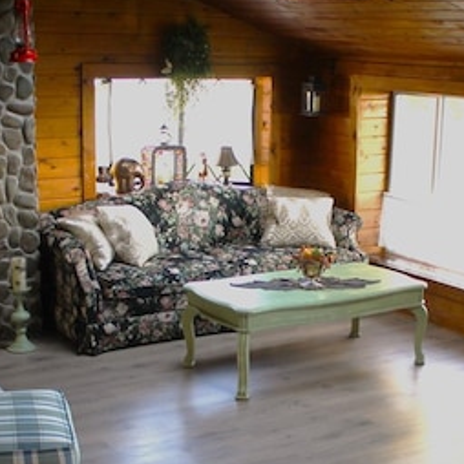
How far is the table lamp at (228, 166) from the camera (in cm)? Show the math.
Opposite edges: (220, 147), (231, 183)
Real size ≈ 27.1 cm
Apparent size = sqrt((231 - 220)^2 + (183 - 147)^2) = 38 px
Focal length ≈ 1050 px
Distance from the camera = focal length * real size / apparent size = 1050 * 27.1 / 38 = 748.8 cm
